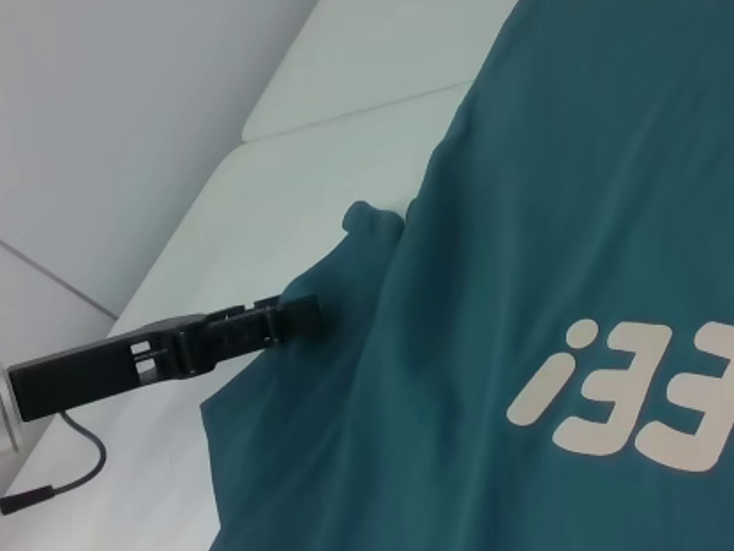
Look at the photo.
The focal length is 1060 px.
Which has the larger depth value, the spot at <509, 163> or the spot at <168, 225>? the spot at <168, 225>
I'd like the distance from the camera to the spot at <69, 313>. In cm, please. 90.9 centimetres
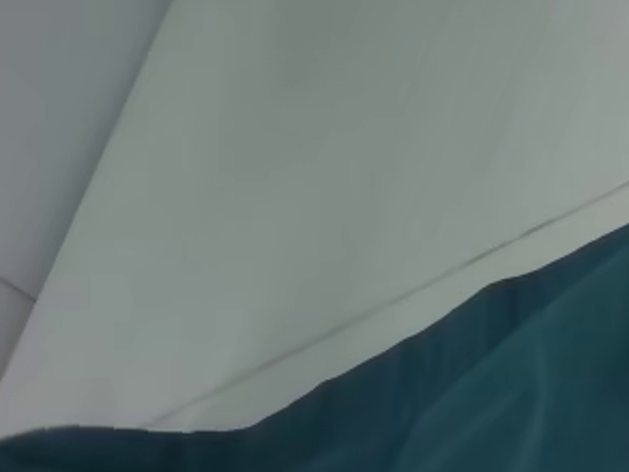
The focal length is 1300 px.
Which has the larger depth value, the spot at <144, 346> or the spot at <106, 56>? the spot at <106, 56>
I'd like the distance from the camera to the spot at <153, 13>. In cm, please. 128.4 centimetres
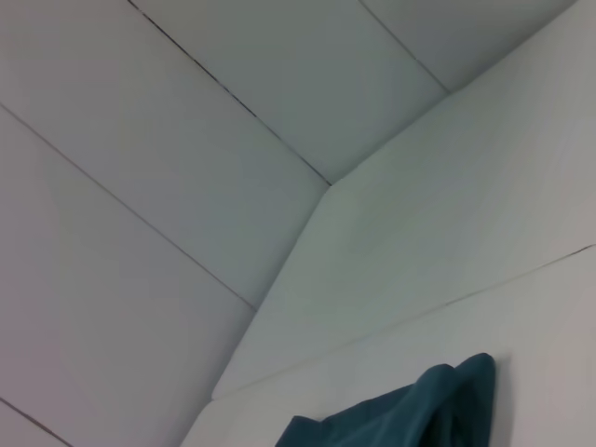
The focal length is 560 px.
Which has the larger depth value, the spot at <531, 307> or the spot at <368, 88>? the spot at <368, 88>
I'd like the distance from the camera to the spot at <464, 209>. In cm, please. 68.6 centimetres
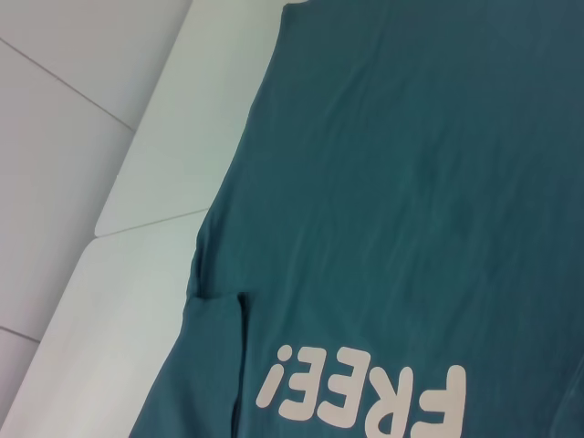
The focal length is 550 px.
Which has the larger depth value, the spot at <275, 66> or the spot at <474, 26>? the spot at <275, 66>
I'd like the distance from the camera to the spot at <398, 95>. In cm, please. 50.9 centimetres
